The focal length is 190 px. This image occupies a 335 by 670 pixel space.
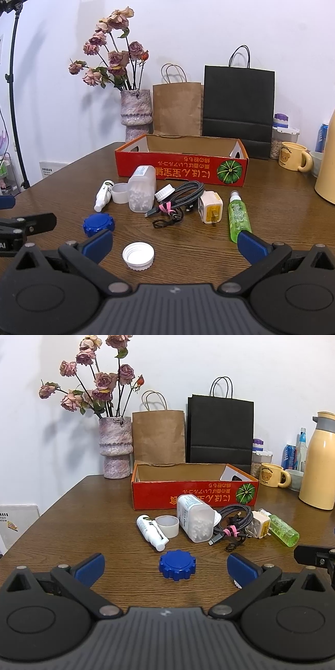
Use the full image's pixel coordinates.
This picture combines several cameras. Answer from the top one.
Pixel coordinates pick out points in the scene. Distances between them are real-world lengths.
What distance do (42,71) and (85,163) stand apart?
2.960 ft

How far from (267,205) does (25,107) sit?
1.60 meters

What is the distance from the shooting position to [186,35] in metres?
0.67

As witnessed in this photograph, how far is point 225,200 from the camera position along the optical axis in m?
0.38

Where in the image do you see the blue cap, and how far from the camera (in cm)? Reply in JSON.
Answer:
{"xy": [98, 223], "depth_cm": 28.6}

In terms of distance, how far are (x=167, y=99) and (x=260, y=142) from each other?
399mm

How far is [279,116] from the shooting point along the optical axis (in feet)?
1.91

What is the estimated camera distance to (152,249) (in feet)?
0.77

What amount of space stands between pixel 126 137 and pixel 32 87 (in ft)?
3.08

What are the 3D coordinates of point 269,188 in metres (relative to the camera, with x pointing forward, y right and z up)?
(0.422, 0.250, -0.049)

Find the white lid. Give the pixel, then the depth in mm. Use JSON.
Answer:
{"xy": [138, 256], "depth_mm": 227}

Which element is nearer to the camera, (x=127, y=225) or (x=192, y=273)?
(x=192, y=273)

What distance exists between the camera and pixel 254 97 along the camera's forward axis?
583mm

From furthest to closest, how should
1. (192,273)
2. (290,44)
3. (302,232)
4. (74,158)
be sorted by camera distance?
(74,158)
(290,44)
(302,232)
(192,273)

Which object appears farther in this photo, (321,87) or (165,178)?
(321,87)

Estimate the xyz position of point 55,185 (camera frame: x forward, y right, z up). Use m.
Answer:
(0.469, -0.313, -0.044)

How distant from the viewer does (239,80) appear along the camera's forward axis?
58.4 cm

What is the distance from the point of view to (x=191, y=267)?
21.9 cm

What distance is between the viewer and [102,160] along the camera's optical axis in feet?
2.14
